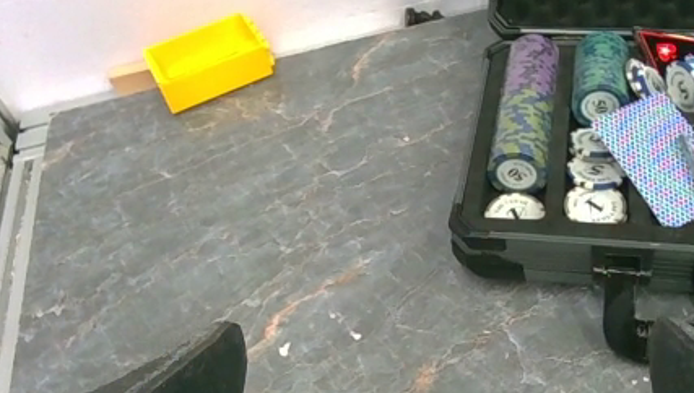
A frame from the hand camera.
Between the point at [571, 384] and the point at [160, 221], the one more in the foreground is the point at [571, 384].
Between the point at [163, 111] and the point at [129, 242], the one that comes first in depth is the point at [129, 242].
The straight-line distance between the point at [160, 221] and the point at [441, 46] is 291 mm.
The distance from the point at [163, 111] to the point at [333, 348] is 310 mm.
